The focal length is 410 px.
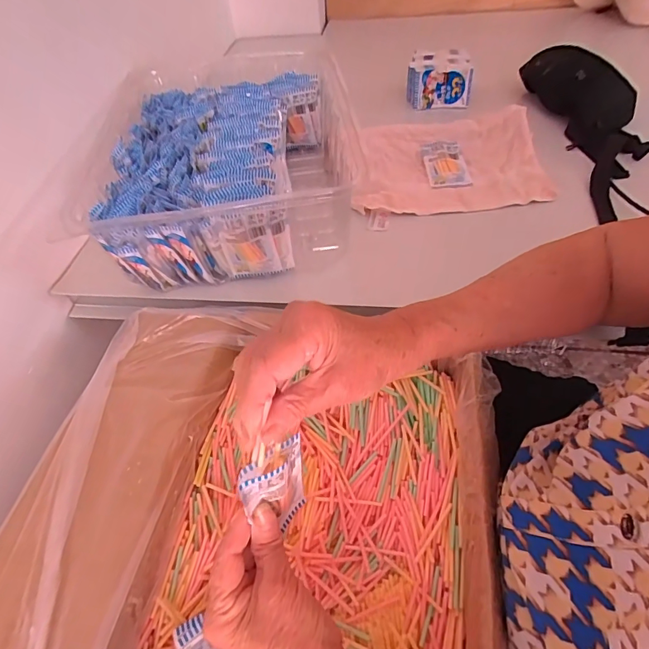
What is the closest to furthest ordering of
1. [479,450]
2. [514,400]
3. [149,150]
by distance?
[479,450] → [149,150] → [514,400]

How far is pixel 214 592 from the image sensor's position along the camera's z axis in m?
0.27

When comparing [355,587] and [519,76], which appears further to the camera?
[519,76]

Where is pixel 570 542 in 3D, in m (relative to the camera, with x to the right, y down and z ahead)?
(0.165, 0.146, 0.275)

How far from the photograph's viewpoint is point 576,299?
0.32m

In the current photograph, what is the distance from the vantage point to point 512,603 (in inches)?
11.58

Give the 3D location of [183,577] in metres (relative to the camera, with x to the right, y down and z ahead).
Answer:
(-0.128, 0.229, 0.372)

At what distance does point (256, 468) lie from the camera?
0.28 metres

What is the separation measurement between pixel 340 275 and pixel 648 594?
435mm

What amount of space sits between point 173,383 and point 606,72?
82.4 cm

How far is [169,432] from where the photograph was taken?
0.38 metres

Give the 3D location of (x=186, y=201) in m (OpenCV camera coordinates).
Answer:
(-0.168, -0.149, 0.499)

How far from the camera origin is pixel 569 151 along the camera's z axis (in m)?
0.67

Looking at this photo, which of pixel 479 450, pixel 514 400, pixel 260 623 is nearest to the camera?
pixel 260 623

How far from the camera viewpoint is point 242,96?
27.01 inches

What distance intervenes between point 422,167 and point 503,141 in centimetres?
13.3

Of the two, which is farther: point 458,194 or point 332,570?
point 458,194

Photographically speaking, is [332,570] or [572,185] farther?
[572,185]

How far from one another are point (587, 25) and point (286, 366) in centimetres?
137.3

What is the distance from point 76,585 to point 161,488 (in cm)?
8.3

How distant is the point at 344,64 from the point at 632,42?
2.612 feet

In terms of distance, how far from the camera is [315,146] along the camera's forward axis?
749 millimetres

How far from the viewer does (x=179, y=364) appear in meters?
0.44
